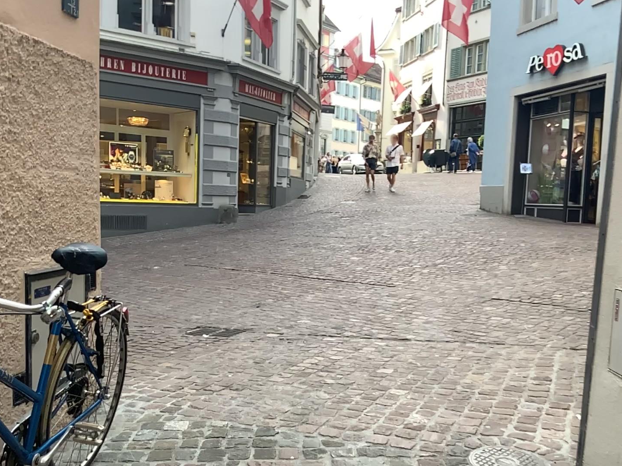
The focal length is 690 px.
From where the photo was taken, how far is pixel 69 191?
3.09 metres

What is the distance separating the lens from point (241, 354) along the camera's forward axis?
4.44 metres

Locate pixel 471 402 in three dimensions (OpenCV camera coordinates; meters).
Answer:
(0.83, 0.87, 3.55)

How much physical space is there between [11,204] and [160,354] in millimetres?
1973

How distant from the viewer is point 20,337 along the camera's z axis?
8.68ft

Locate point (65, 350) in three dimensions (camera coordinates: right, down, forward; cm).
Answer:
(-88, 42, 247)

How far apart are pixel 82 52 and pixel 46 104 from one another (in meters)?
0.42

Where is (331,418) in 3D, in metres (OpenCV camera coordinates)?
(0.10, 0.89, 3.31)

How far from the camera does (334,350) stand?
4.54 m

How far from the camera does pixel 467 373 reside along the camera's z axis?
13.3ft

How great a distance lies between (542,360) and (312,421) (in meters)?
1.79

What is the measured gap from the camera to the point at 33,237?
2.78 metres

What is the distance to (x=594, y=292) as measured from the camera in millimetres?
2624

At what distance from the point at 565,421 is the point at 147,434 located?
77.0 inches

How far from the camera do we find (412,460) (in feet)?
9.24

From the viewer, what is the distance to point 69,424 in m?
2.47
